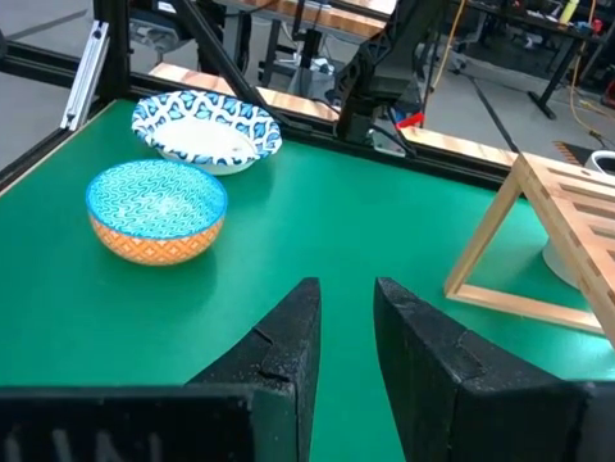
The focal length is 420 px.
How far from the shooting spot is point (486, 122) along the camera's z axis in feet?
11.82

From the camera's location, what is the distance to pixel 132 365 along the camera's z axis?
0.31m

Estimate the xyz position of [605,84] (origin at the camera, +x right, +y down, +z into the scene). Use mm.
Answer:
(3359, -1654, 4561)

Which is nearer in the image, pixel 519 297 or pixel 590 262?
pixel 590 262

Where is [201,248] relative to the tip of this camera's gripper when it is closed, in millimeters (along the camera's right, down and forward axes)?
(-106, -3, 261)

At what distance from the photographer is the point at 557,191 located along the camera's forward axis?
0.999ft

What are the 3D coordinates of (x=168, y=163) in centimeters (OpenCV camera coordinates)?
(-14.1, -6.8, 42.6)

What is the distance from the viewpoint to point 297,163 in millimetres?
603

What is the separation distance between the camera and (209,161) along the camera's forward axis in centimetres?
47.8

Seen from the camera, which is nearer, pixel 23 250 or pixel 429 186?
pixel 23 250

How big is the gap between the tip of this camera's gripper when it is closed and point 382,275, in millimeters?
350

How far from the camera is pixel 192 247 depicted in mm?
359

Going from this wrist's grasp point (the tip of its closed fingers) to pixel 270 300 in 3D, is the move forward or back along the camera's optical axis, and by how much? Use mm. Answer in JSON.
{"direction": "forward", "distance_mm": 279}

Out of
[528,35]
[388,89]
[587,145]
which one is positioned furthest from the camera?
[528,35]

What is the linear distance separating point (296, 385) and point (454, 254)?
485 mm

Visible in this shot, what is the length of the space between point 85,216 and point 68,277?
85mm

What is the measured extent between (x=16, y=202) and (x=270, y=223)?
255 millimetres

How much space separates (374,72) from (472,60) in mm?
5038

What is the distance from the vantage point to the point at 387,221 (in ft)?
1.76

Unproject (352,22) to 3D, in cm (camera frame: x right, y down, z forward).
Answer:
(17.2, -78.5, 155.9)

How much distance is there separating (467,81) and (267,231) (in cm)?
473.2

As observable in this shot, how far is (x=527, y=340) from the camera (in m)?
0.42

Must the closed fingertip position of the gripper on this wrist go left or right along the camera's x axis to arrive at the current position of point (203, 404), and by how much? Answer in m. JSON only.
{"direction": "left", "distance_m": 0.022}

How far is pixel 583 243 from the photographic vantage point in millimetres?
253

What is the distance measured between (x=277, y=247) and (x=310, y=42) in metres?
1.54

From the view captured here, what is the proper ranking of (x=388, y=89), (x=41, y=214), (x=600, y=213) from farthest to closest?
(x=388, y=89), (x=41, y=214), (x=600, y=213)

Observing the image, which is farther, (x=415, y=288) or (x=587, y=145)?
(x=587, y=145)
